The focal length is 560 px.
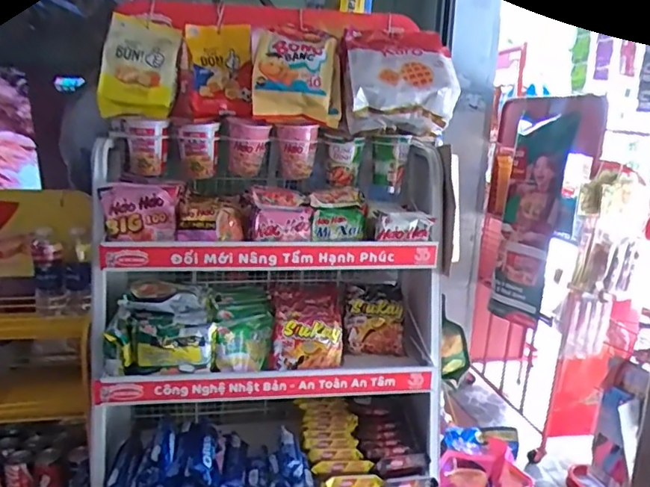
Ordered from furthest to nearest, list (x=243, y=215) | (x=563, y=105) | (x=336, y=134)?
(x=563, y=105) > (x=336, y=134) > (x=243, y=215)

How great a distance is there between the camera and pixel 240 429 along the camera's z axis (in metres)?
1.514

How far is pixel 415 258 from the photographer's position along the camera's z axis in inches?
47.20

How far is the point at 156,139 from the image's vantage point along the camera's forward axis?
1230 mm

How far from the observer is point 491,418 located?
2620 mm

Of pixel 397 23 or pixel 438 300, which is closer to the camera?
pixel 438 300

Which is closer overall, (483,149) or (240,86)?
(240,86)

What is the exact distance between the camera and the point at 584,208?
194.1 cm

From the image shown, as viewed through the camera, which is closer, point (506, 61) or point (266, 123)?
point (266, 123)

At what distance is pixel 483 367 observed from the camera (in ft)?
9.026

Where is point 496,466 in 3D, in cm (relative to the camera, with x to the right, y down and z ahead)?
(48.3, 62.9, 157.2)

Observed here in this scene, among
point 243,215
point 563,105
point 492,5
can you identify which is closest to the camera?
point 243,215

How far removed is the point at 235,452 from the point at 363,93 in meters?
0.837

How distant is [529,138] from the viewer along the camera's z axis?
2.281 m

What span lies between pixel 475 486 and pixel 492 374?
1200 millimetres

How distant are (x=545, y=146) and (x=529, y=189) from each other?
0.596ft

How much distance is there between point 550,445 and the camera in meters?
2.177

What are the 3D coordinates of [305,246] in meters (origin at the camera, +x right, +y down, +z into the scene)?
(-0.041, 0.005, 1.164)

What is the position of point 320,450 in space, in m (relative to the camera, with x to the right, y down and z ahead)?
(-0.009, 0.467, 1.256)

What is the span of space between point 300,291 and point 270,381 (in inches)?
11.50

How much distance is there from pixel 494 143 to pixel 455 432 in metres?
1.525

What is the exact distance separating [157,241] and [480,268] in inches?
77.80

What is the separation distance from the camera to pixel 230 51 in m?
1.277
